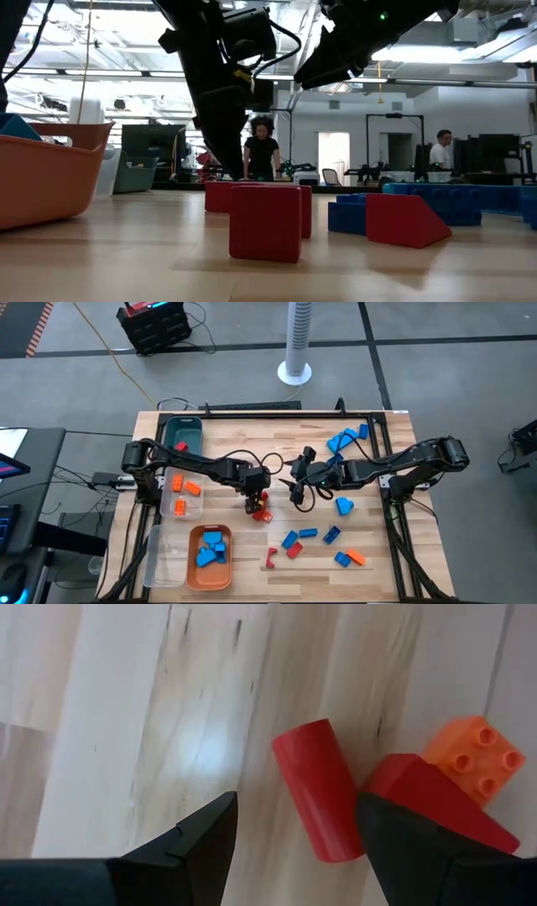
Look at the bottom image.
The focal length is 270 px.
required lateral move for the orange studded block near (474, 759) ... right
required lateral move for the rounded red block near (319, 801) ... right
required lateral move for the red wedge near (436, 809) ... right
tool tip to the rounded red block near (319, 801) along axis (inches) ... 0.3
